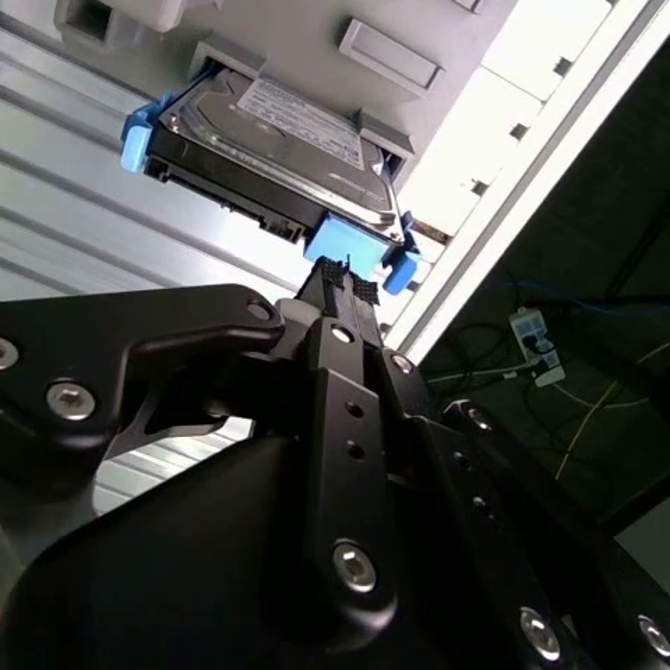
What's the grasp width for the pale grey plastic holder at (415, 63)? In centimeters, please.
1.8 centimeters.
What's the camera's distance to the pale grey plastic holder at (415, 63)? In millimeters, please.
299 millimeters.
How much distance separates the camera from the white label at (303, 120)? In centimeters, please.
26.4 centimeters.
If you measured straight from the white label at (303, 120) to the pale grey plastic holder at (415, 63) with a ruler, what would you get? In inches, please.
3.3 inches.
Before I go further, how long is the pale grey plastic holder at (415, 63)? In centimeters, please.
5.5 centimeters.
